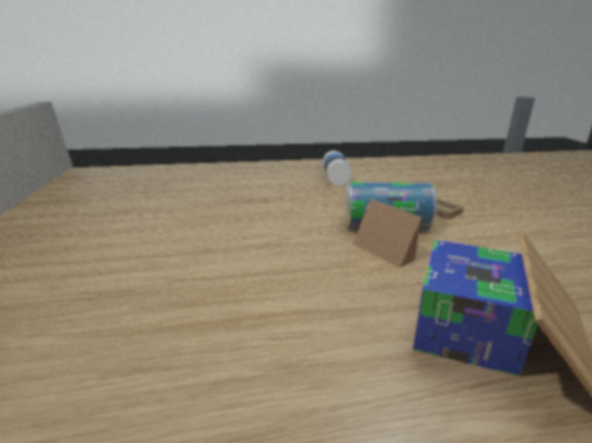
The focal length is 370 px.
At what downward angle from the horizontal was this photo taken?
About 23°

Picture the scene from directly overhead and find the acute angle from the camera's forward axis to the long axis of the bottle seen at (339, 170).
About 2°

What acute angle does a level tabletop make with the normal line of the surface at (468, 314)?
About 0°

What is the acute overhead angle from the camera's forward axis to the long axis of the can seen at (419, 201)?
About 84°

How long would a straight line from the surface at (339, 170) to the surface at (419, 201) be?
About 24cm

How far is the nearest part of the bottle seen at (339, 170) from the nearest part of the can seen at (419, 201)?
About 16cm

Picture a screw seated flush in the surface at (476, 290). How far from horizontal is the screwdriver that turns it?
About 90°

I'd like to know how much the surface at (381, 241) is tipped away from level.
About 62°

